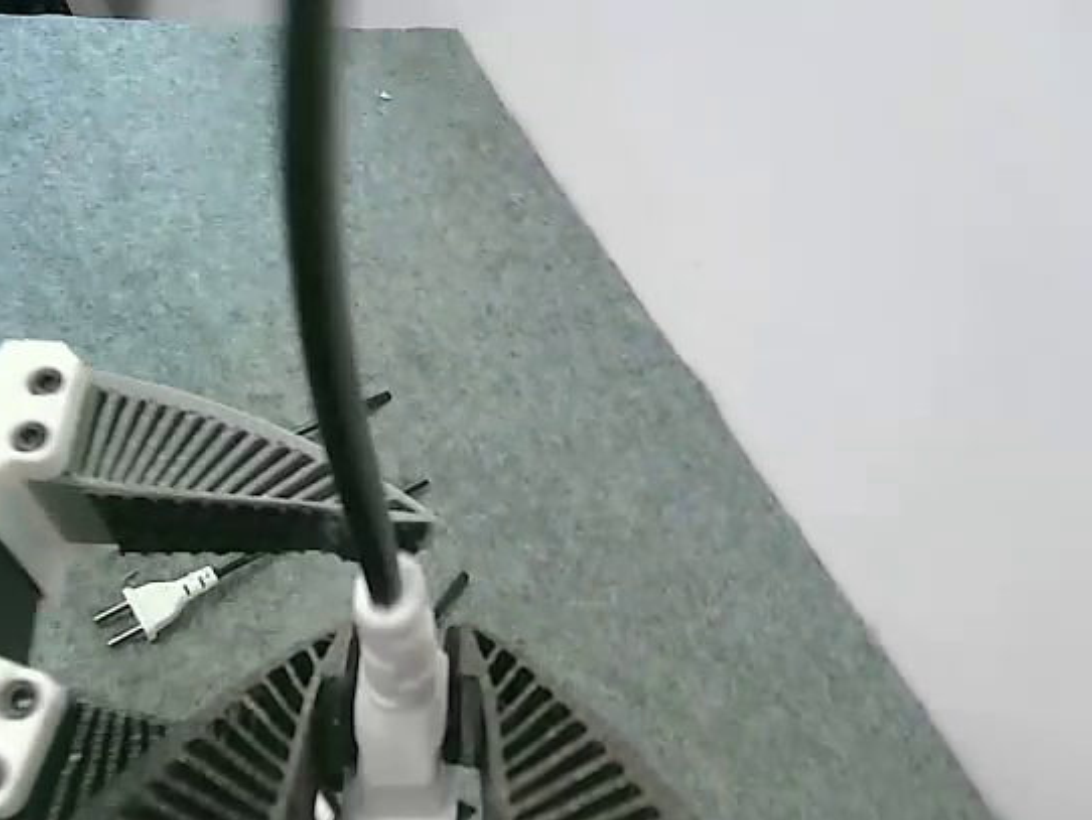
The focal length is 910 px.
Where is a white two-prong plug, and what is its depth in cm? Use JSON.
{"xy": [391, 752], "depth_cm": 12.8}
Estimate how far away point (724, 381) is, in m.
0.605
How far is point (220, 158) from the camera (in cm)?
57.3
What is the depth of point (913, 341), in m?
0.495
